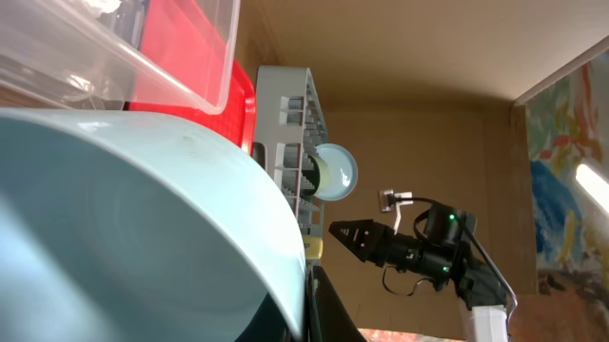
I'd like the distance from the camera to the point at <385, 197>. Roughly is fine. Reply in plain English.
The point at <385, 197> has a depth from the camera of 526 mm.

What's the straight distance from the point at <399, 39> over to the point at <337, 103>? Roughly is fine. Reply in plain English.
The real-world distance between the point at <399, 39> and the point at <337, 103> is approximately 386 mm.

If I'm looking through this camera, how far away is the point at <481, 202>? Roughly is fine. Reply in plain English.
The depth at the point at <481, 202> is 1013 mm.

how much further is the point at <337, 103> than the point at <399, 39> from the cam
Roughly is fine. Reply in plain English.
The difference in camera distance, the point at <337, 103> minus the point at <399, 39>, is 364 mm.

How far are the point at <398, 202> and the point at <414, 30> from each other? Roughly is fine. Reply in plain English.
The distance separating the point at <398, 202> and the point at <414, 30> is roughly 412 mm.

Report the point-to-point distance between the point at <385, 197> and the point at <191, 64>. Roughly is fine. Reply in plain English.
The vector from the point at <385, 197> to the point at <191, 64> has a length of 385 mm.

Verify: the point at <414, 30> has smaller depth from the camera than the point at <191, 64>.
No.

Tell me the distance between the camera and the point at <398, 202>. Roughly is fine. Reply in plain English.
The distance between the camera and the point at <398, 202> comes out to 514 mm.

